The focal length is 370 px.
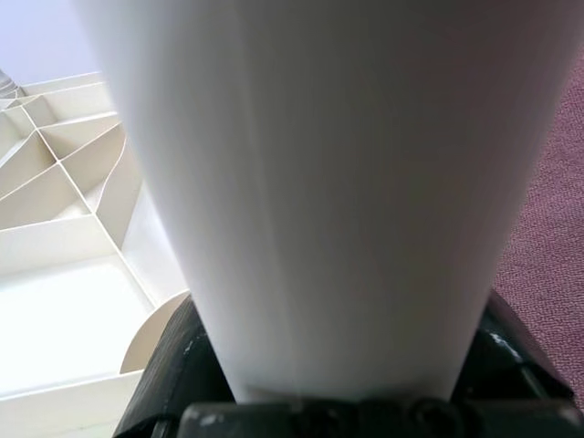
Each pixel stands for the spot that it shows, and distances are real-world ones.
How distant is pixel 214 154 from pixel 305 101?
13mm

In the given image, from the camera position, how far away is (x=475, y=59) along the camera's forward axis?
3.8 cm

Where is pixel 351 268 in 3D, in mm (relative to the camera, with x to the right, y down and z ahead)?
(8, 7, 50)

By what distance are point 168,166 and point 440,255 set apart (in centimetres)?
3.8

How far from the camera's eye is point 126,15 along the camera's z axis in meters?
0.041

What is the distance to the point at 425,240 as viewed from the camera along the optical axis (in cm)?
4.8

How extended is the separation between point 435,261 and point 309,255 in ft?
0.057

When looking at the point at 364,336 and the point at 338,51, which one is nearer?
the point at 338,51

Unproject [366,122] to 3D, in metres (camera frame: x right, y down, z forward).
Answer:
(0.008, -0.010, 0.040)

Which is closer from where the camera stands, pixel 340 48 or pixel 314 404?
pixel 340 48

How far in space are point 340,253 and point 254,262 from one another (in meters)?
0.012

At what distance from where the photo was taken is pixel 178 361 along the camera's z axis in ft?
0.204

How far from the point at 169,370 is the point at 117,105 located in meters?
0.042

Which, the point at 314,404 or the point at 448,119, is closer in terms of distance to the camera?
the point at 448,119

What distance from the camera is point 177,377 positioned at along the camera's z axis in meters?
0.061

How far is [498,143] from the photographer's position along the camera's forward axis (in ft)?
0.143

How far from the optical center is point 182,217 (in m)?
0.053

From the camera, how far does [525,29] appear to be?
0.123 ft

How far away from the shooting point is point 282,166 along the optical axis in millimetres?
43

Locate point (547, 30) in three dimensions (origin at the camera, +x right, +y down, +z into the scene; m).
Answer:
(0.026, -0.019, 0.038)

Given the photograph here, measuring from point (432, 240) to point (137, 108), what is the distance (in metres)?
0.041
